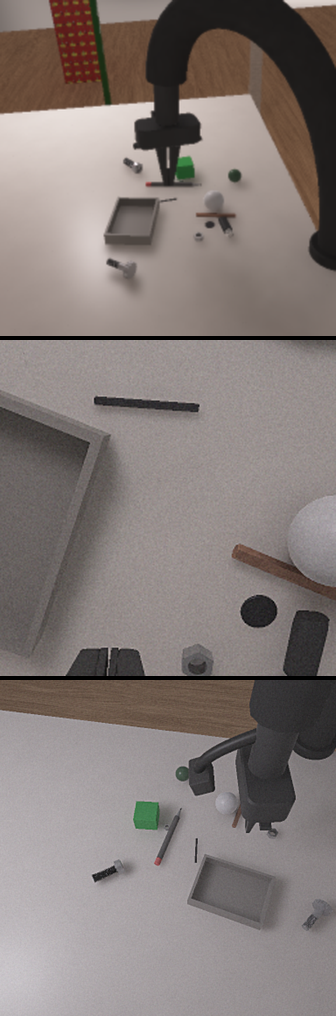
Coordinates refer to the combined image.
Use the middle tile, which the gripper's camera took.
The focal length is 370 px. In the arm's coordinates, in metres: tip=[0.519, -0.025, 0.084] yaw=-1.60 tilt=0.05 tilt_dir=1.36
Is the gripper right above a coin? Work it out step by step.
Coin: at (259, 610)
Where the gripper would land: (133, 555)
Gap right in the picture ≈ 0.067 m
Gap up in the picture ≈ -0.029 m
Picture right, in the arm's axes = (cos(yaw), sin(yaw)) = (cos(-1.60), sin(-1.60)) = (-0.029, -1.000)
Picture up, in the arm's axes = (-sin(yaw), cos(yaw)) = (1.000, -0.029)
Move = gap right · picture right + gap up · picture up = 0.067 · (-0.029, -1.000) + (-0.029) · (1.000, -0.029) = (-0.031, -0.066) m
Target = tip + move = (0.519, -0.025) + (-0.031, -0.066) = (0.488, -0.091) m
Length of the move = √((-0.031)² + (-0.066)²) = 0.073 m
Lined up (within 0.02 m)? 0.073 ≥ 0.02, so no
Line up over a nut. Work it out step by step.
Nut: at (197, 668)
Where the gripper would land: (133, 555)
Gap right in the picture ≈ 0.036 m
Gap up in the picture ≈ -0.066 m
Picture right, in the arm's axes = (cos(yaw), sin(yaw)) = (cos(-1.60), sin(-1.60)) = (-0.029, -1.000)
Picture up, in the arm's axes = (-sin(yaw), cos(yaw)) = (1.000, -0.029)
Move = gap right · picture right + gap up · picture up = 0.036 · (-0.029, -1.000) + (-0.066) · (1.000, -0.029) = (-0.067, -0.034) m
Target = tip + move = (0.519, -0.025) + (-0.067, -0.034) = (0.452, -0.059) m
Length of the move = √((-0.067)² + (-0.034)²) = 0.075 m
Lined up before the move (within 0.02 m)? 0.075 ≥ 0.02, so no
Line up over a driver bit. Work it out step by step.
Driver bit: at (147, 403)
Where the gripper would land: (133, 555)
Gap right in the picture ≈ 0.007 m
Gap up in the picture ≈ 0.073 m
Picture right, in the arm's axes = (cos(yaw), sin(yaw)) = (cos(-1.60), sin(-1.60)) = (-0.029, -1.000)
Picture up, in the arm's axes = (-sin(yaw), cos(yaw)) = (1.000, -0.029)
Move = gap right · picture right + gap up · picture up = 0.007 · (-0.029, -1.000) + 0.073 · (1.000, -0.029) = (0.073, -0.009) m
Target = tip + move = (0.519, -0.025) + (0.073, -0.009) = (0.592, -0.034) m
Length of the move = √(0.073² + (-0.009)²) = 0.074 m
Lined up before the move (within 0.02 m)? 0.074 ≥ 0.02, so no
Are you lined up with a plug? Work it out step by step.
Plug: at (304, 653)
Where the gripper would land: (133, 555)
Gap right in the picture ≈ 0.088 m
Gap up in the picture ≈ -0.046 m
Picture right, in the arm's axes = (cos(yaw), sin(yaw)) = (cos(-1.60), sin(-1.60)) = (-0.029, -1.000)
Picture up, in the arm's axes = (-sin(yaw), cos(yaw)) = (1.000, -0.029)
Move = gap right · picture right + gap up · picture up = 0.088 · (-0.029, -1.000) + (-0.046) · (1.000, -0.029) = (-0.049, -0.087) m
Target = tip + move = (0.519, -0.025) + (-0.049, -0.087) = (0.470, -0.112) m
Length of the move = √((-0.049)² + (-0.087)²) = 0.100 m
Lined up (within 0.02 m)? 0.100 ≥ 0.02, so no
